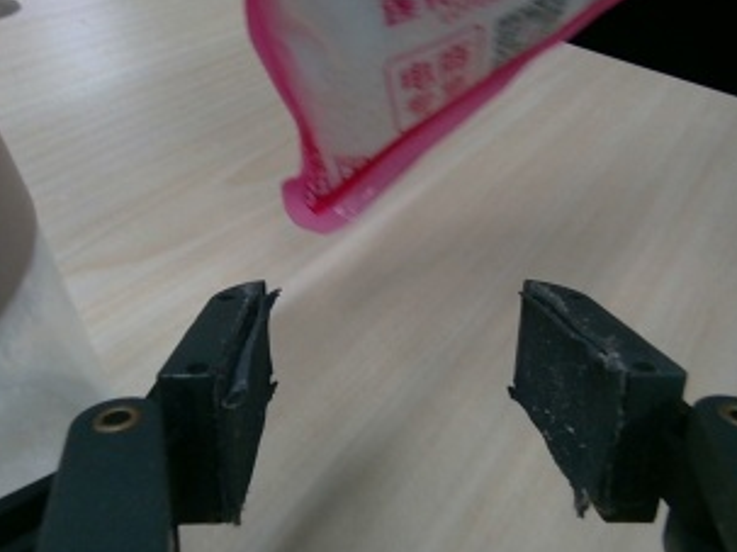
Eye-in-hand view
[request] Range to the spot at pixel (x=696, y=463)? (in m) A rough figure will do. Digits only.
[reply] 0.06
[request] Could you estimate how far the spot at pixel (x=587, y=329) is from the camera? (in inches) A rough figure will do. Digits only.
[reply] 3
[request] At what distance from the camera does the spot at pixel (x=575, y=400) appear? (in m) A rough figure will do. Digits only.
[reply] 0.08
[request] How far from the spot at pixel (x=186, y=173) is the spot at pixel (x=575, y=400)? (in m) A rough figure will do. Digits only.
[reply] 0.19
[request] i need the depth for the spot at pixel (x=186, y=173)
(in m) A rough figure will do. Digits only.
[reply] 0.23
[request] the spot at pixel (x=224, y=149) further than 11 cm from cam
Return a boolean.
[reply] true
